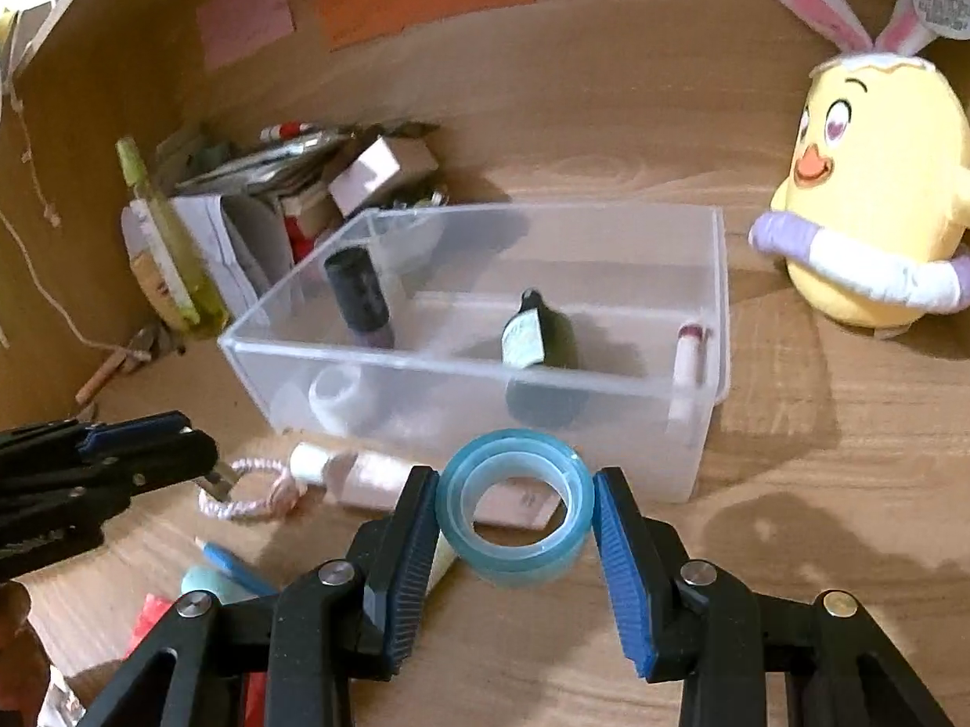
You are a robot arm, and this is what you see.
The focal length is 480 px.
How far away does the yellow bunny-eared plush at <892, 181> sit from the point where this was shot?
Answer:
18.0cm
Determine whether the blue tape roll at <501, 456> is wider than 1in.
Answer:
yes
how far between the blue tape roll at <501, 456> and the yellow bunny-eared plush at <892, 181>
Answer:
24.0cm
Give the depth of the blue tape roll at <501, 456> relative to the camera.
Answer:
12.3cm
